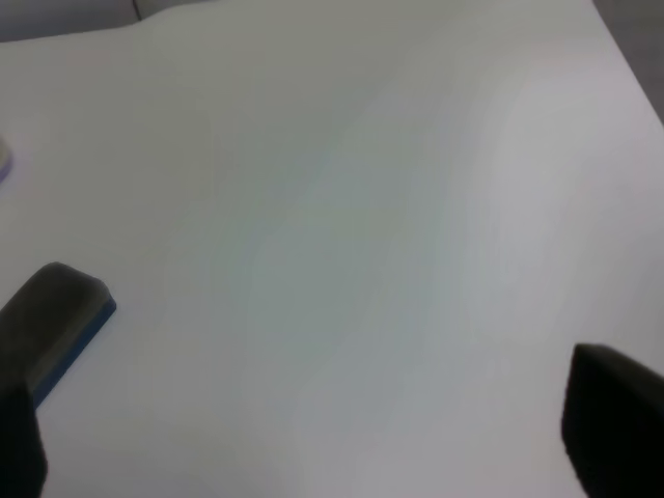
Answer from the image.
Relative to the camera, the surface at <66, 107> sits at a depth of 21.9 inches.
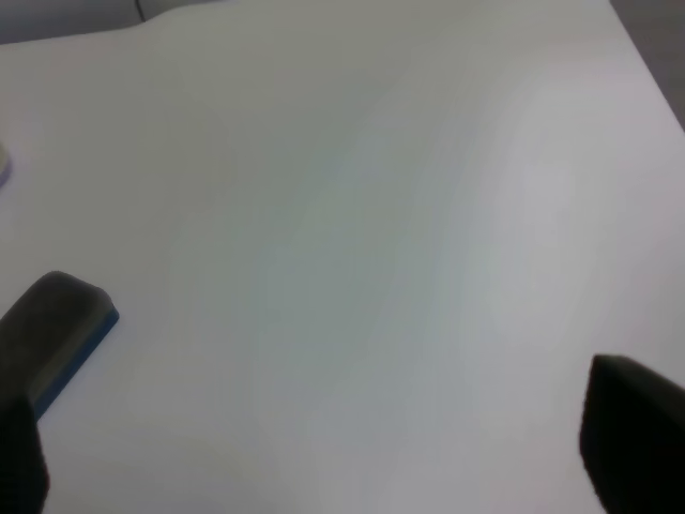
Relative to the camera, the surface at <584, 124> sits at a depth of 20.2 inches.
